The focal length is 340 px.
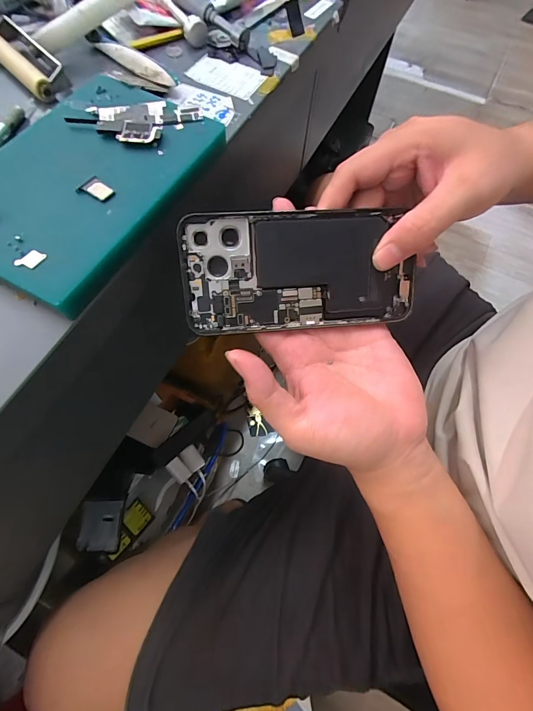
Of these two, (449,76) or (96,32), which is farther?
(449,76)

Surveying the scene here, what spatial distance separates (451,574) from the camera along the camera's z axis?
0.225 metres

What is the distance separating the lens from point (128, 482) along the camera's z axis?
59.6 centimetres

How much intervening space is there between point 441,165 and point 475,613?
0.287 metres

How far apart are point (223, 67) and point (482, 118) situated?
165.8 centimetres

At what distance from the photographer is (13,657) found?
0.589 meters

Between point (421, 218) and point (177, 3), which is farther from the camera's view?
point (177, 3)

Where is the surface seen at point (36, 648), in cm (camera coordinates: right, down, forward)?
(-20.5, 26.1, 30.3)

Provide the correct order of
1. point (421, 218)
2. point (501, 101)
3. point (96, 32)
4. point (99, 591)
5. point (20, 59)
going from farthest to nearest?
point (501, 101) → point (99, 591) → point (96, 32) → point (20, 59) → point (421, 218)

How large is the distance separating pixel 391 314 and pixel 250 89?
0.213 m

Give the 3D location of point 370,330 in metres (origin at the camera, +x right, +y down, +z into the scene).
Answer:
(0.076, -0.018, 0.248)

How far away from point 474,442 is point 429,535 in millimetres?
83

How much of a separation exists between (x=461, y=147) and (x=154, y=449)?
1.938ft

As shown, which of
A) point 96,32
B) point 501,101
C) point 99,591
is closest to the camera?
point 96,32

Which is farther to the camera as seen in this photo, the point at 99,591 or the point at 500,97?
the point at 500,97

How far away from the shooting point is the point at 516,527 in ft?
0.701

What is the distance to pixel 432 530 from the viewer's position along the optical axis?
226 millimetres

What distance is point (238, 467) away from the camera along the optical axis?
2.792 ft

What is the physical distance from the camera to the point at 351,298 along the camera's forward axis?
0.238m

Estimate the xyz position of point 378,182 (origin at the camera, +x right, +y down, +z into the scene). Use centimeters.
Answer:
(7.4, -11.5, 22.5)

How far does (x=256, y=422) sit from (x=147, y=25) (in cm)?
76.5

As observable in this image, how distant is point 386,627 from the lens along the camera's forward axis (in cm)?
30.9

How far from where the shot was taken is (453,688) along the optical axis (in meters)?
0.226
